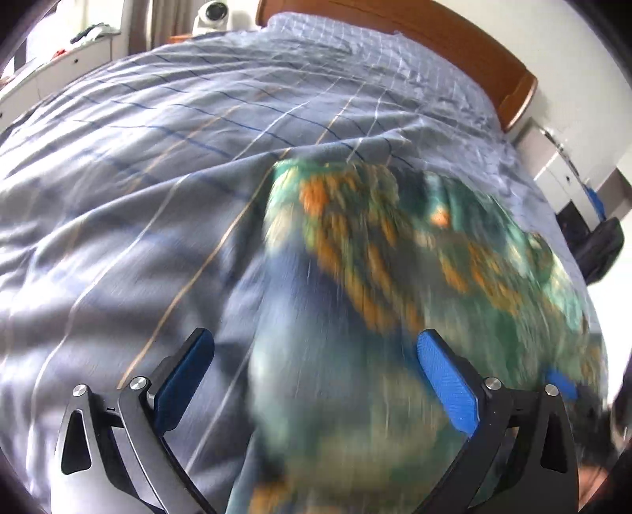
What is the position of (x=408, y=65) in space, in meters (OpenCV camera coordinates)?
(0.428, -0.896, 0.761)

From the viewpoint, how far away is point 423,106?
0.524 metres

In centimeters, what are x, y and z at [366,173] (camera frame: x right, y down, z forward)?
(3.7, -6.3, 15.8)

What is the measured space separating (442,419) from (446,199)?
0.167 metres

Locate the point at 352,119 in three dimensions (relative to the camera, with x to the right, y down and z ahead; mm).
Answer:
(53, -192, 280)

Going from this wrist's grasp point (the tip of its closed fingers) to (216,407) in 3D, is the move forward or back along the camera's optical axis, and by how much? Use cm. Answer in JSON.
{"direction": "back", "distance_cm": 3.8}

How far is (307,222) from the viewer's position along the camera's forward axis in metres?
0.119

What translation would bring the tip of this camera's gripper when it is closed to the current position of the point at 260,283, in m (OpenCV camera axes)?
(-0.029, -0.024, 0.001)

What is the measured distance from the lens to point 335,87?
36.2cm

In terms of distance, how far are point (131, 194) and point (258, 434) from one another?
16.1 centimetres

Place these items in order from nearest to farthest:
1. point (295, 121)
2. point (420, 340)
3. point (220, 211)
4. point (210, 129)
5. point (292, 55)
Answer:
point (420, 340)
point (220, 211)
point (210, 129)
point (295, 121)
point (292, 55)

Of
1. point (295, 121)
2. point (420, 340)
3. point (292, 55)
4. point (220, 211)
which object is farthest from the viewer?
point (292, 55)

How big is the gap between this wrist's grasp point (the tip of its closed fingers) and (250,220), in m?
0.075

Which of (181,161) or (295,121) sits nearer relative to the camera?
(181,161)

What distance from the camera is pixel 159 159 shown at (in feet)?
0.482

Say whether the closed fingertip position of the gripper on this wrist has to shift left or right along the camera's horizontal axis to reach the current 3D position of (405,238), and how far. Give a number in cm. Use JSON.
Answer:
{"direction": "right", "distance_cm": 5.6}

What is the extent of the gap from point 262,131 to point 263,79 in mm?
185

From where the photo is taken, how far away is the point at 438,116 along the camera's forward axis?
1.708 feet

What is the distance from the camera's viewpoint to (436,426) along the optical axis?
89 mm

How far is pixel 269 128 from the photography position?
0.205 metres

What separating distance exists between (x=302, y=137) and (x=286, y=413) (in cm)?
22.1

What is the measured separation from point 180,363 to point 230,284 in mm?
57

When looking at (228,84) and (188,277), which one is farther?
(228,84)

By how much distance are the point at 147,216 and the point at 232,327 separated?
88 mm

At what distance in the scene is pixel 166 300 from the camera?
0.355ft

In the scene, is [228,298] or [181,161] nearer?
[228,298]

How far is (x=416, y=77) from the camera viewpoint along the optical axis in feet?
2.509
